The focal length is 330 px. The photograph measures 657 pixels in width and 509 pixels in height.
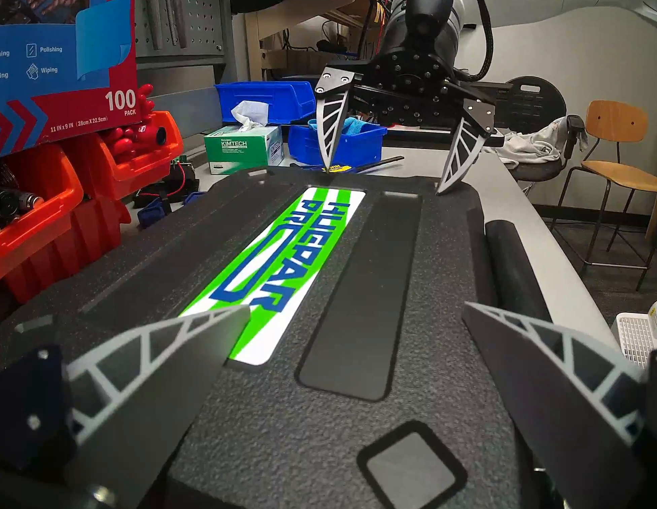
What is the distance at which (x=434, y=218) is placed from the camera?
186 millimetres

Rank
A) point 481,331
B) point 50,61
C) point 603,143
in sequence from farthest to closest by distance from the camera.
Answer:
1. point 603,143
2. point 50,61
3. point 481,331

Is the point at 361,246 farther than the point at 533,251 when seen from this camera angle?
No

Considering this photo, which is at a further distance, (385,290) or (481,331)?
(385,290)

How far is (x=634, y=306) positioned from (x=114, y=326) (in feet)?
7.037

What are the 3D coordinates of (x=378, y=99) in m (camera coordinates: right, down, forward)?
(0.042, -0.133, 0.269)

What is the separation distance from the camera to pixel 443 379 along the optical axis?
0.094 m

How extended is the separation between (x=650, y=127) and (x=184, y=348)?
3054mm

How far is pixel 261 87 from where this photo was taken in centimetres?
62.3

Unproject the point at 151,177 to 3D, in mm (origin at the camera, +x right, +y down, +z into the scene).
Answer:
(-191, -81, 344)

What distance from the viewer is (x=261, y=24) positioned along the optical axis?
34.92 inches

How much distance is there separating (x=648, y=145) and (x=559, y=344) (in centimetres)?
300.7

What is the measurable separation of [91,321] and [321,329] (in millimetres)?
89

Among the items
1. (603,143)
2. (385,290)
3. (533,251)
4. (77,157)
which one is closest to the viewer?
(385,290)

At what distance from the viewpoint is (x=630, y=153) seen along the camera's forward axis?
6.349 feet

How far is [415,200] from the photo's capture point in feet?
0.683

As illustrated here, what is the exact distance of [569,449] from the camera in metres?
0.057

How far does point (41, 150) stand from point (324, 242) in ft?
0.823

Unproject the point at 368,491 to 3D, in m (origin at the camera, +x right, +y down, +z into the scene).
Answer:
(0.008, 0.053, 0.070)

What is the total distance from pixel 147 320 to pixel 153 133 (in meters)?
0.259

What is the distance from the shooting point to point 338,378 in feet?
0.320

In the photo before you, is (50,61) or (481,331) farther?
(50,61)

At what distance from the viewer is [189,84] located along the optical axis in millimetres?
657
